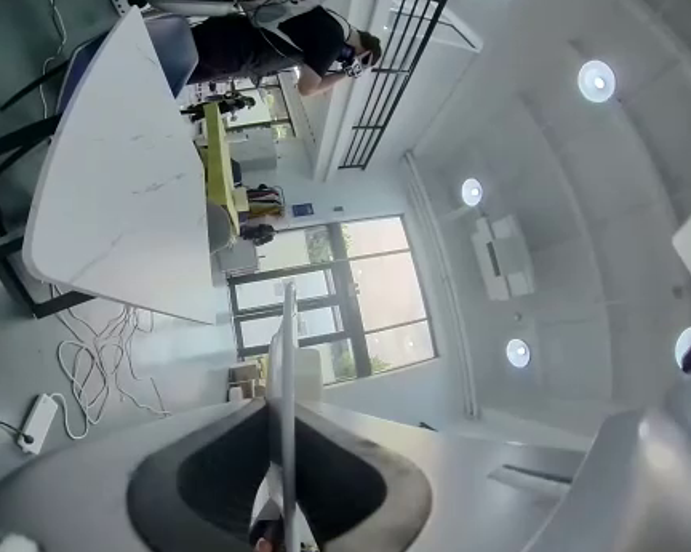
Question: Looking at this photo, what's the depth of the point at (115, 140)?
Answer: Close to 0.25 m.

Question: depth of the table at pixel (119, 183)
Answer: I'd say 0.26 m.

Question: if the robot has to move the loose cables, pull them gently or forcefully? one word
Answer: Gently

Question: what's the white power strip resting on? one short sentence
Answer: The power strip is on the floor.

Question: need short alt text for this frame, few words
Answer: Sideways wrist-camera view of a bright workspace

